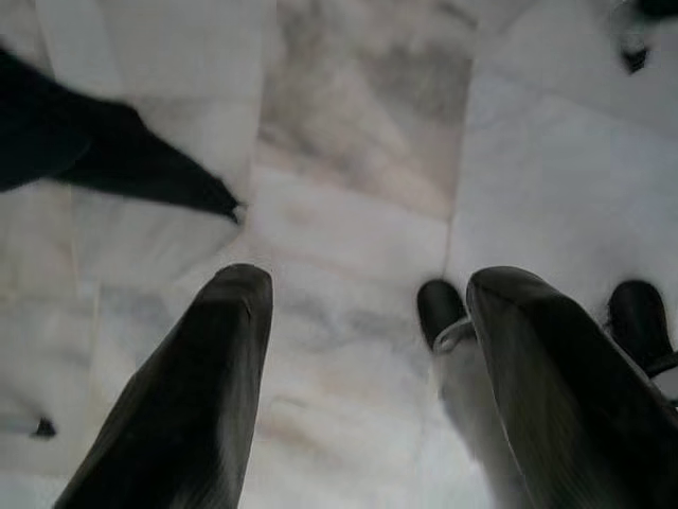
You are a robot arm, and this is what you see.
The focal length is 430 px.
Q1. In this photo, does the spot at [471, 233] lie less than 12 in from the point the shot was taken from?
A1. no

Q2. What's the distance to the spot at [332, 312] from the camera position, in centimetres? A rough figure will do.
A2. 66 cm

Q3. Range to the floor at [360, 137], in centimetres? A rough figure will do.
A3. 65 cm

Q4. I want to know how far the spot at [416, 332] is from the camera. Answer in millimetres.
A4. 643 mm

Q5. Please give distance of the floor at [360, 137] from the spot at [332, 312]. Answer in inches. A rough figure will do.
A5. 11 in

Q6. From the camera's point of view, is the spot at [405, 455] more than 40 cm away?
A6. yes

